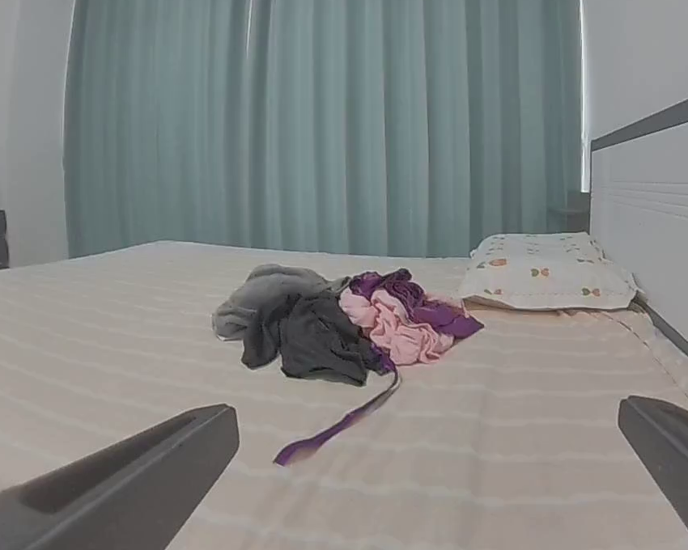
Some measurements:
Which is nearer to the camera, would you say: the surface at [504, 146] or the surface at [537, 289]?
Answer: the surface at [537, 289]
In this picture, how far from the camera is the surface at [227, 370]?
Answer: 2.3 feet
Which one is less deep in the scene, the surface at [176, 215] or the surface at [242, 353]?
Answer: the surface at [242, 353]
